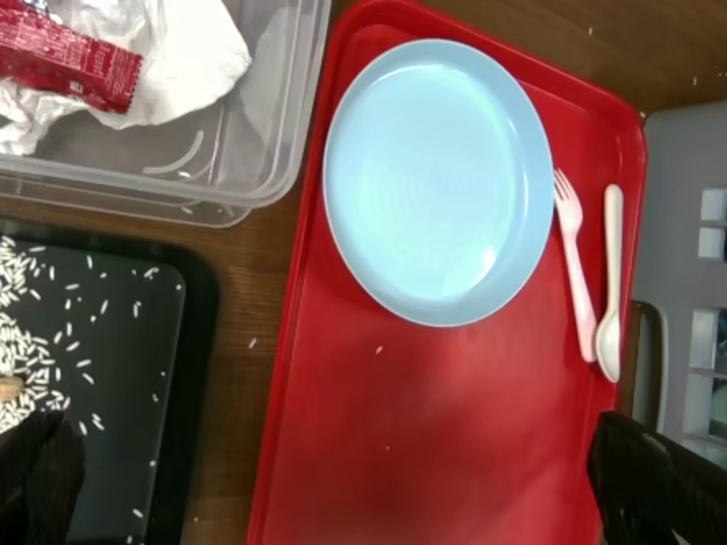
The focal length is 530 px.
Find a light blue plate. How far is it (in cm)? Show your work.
Location: (438, 166)
Edge pixels: (438, 40), (438, 325)
Span in the image = 325 − 40 = 285 px
True span ≈ 18.5 cm
Distance from the camera = focal length × true span ÷ span in the image = 530 × 18.5 ÷ 285 = 34.4 cm
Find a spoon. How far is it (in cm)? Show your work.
Location: (606, 340)
Edge pixels: (607, 378), (611, 186)
Span in the image = √((611 − 607)² + (378 − 186)²) = 192 px
True span ≈ 15.5 cm
Distance from the camera = focal length × true span ÷ span in the image = 530 × 15.5 ÷ 192 = 42.8 cm
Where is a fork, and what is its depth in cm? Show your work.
Location: (570, 209)
Edge pixels: (563, 175), (594, 360)
Span in the image = √((594 − 563)² + (360 − 175)²) = 188 px
True span ≈ 14.9 cm
Distance from the camera = focal length × true span ÷ span in the image = 530 × 14.9 ÷ 188 = 42.0 cm
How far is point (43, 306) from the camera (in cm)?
26.0
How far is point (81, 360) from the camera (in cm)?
26.8
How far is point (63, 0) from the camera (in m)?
0.24
